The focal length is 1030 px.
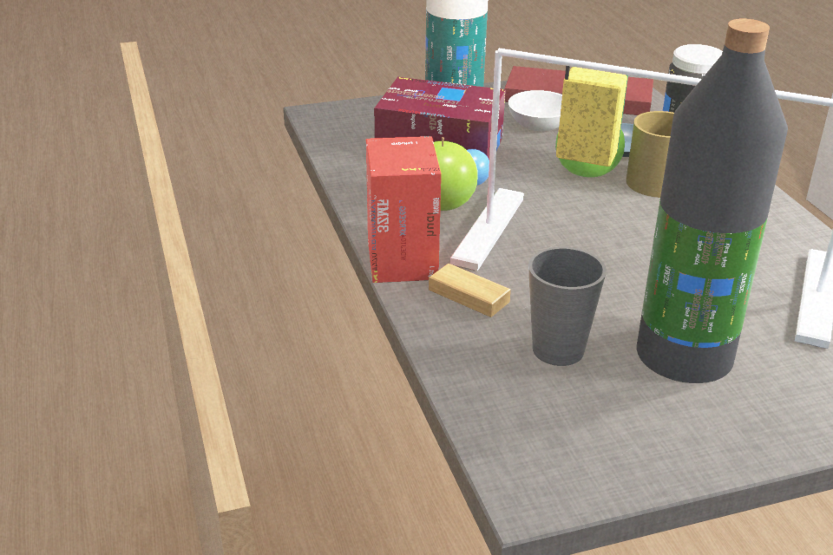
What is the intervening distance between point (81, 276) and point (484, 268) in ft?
4.55

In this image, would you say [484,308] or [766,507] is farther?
[766,507]

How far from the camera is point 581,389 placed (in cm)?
89.9

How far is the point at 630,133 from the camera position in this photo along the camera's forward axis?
1.31m

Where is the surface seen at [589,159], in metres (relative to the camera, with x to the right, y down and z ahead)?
(0.173, -0.118, 1.028)

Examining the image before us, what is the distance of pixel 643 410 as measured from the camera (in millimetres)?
877

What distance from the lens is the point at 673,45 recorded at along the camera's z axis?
11.023ft

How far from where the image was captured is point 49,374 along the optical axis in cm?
192.4

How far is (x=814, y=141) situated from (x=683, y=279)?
2132 millimetres

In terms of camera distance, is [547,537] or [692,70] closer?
[547,537]

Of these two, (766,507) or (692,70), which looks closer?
(692,70)

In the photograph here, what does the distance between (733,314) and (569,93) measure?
0.27 metres

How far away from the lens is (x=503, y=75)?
123.64 inches

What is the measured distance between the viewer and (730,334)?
88.6 centimetres

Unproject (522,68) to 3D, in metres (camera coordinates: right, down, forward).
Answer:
(0.150, -0.296, 1.453)

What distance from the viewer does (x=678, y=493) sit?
796mm

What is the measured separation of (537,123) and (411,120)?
0.588 feet
